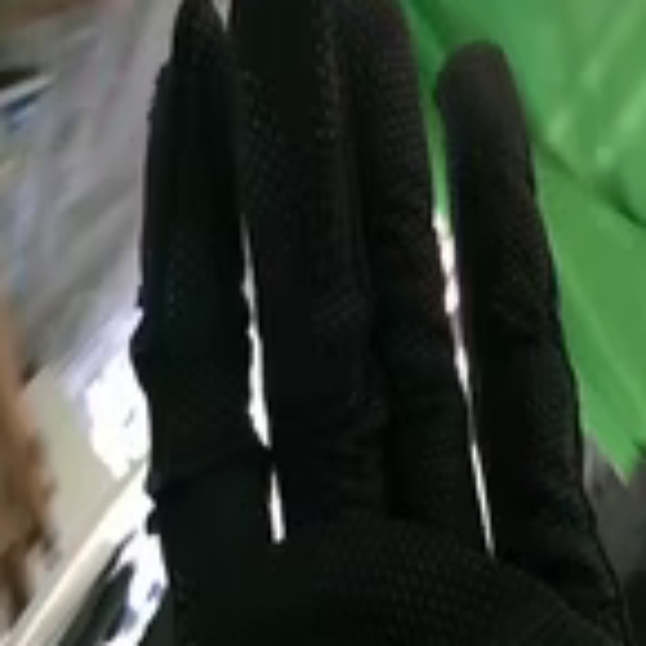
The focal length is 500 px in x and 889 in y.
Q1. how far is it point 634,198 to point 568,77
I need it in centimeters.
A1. That's roughly 26.5 cm.

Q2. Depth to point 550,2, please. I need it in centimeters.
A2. I'd say 123.8 cm.

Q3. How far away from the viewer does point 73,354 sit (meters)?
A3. Somewhere near 2.096 m.

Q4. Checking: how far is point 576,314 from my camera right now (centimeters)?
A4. It's roughly 140.8 cm from the lens.

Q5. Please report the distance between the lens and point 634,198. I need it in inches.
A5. It's roughly 50.1 in from the lens.

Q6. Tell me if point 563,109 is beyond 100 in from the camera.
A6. no

